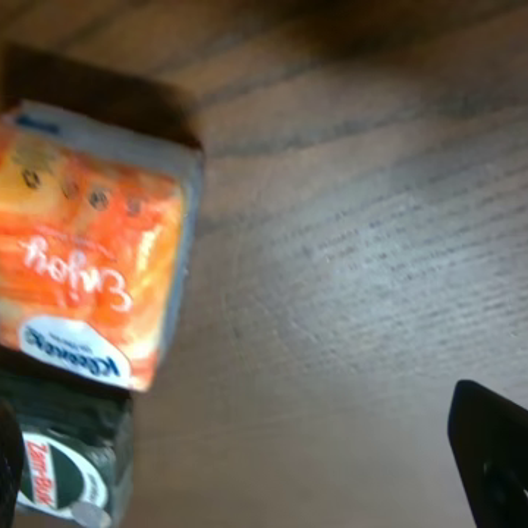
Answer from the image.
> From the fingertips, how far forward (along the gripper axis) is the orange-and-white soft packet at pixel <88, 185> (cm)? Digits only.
3.7
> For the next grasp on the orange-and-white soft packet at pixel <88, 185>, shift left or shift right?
left
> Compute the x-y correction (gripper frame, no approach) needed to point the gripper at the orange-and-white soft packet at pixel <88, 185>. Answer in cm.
left 3.2, then up 4.1
